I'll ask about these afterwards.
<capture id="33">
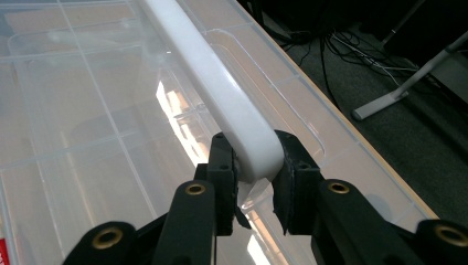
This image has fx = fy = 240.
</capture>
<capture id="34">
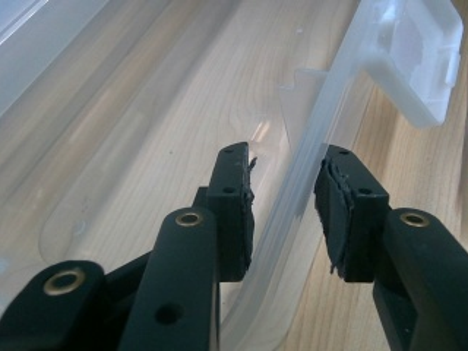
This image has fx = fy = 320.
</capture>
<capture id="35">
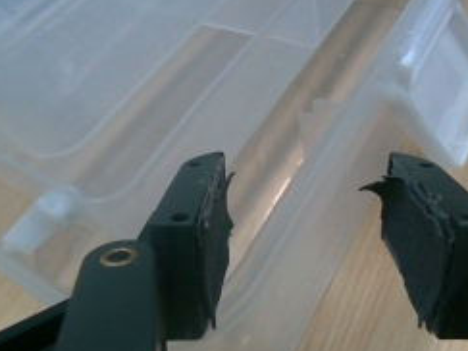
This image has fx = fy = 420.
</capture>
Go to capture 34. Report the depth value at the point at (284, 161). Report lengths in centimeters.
19.9
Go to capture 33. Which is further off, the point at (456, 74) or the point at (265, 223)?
point at (456, 74)
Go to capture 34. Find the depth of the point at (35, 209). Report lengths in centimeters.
23.4
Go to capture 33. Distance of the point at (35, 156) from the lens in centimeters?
28.0
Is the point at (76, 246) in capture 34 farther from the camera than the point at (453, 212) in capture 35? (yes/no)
yes
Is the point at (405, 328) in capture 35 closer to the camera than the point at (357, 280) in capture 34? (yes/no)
no
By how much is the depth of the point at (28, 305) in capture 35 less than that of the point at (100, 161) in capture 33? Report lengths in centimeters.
4.8
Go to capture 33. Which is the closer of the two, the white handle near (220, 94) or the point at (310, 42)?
white handle near (220, 94)
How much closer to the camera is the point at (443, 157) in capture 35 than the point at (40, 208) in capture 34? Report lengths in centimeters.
7.6
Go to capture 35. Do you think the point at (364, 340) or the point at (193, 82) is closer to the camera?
point at (364, 340)
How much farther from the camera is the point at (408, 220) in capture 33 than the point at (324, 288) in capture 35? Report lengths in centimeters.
13.7
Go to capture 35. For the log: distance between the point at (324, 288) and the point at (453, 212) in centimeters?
13.4
